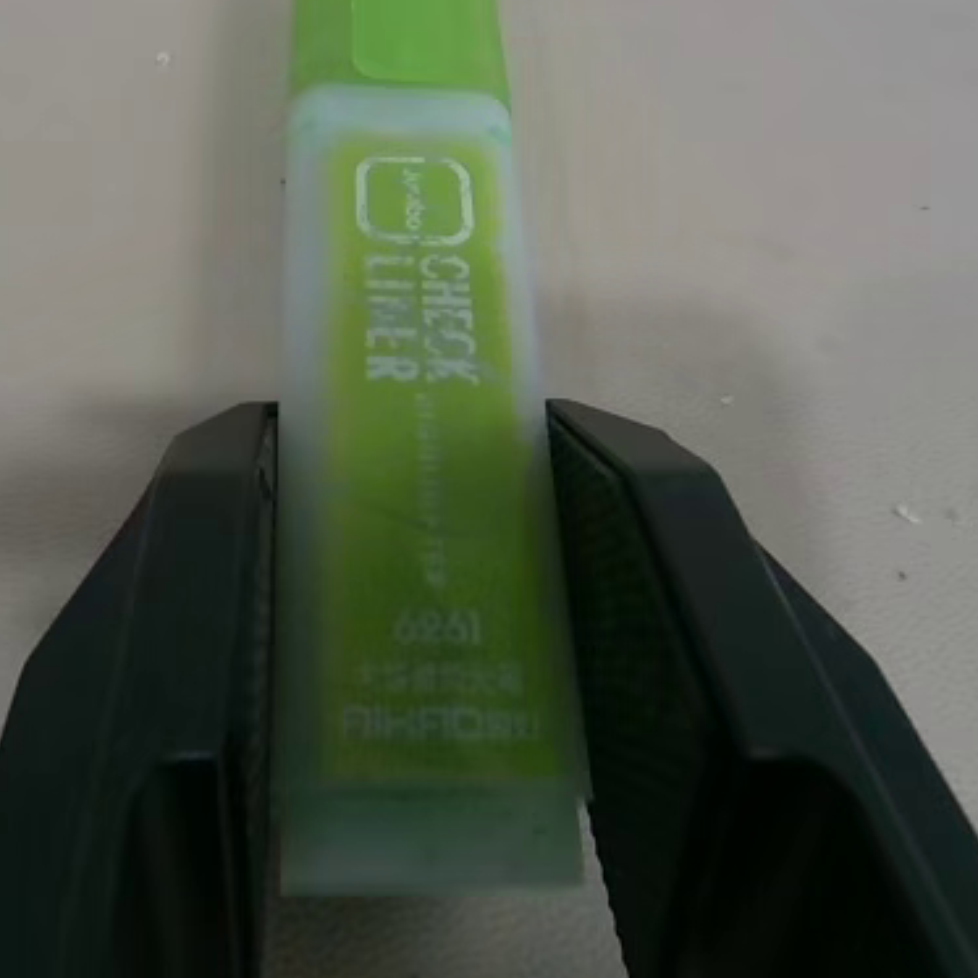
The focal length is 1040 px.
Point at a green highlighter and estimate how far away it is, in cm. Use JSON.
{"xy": [423, 483], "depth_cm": 8.7}
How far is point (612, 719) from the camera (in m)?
0.073
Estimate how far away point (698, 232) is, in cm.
12.5
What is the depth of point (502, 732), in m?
0.078
